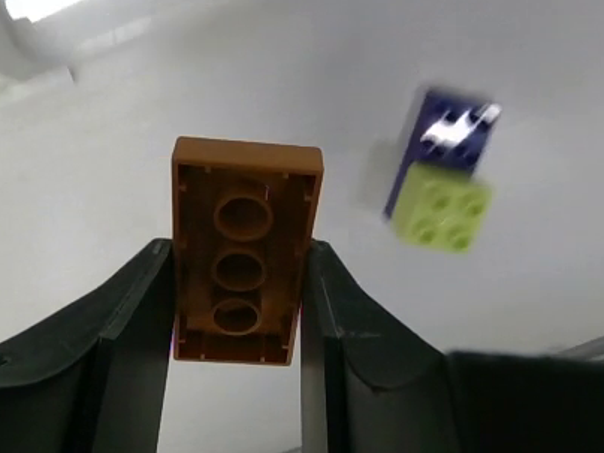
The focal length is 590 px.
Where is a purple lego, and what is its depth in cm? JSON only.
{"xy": [453, 123], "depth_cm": 25.5}
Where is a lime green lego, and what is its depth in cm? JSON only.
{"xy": [443, 204], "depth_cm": 24.8}
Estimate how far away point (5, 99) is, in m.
0.241
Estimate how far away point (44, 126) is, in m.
0.247
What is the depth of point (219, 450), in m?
0.329
